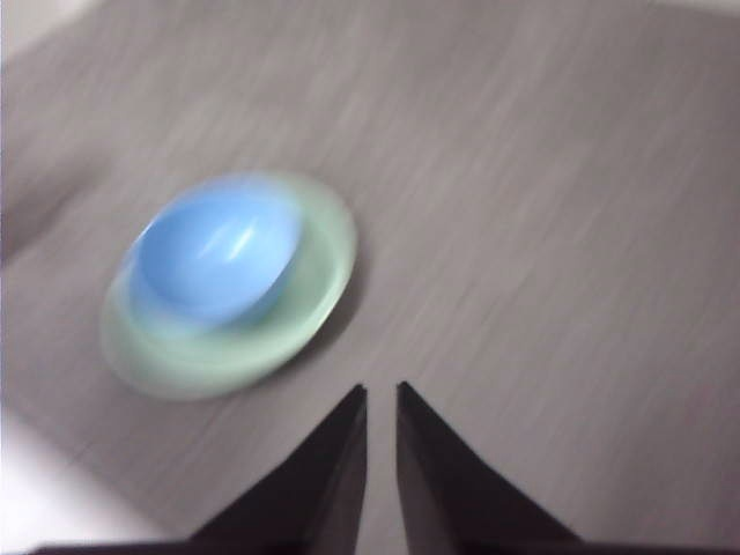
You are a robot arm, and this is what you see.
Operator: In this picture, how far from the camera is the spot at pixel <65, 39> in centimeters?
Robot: I'd say 75.4 cm.
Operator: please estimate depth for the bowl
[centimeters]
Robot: Roughly 47.3 cm.
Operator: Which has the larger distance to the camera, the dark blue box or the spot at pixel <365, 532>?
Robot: I can't tell, because I don't see any dark blue box.
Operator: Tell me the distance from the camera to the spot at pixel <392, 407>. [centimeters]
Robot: It's roughly 38.7 cm from the lens.
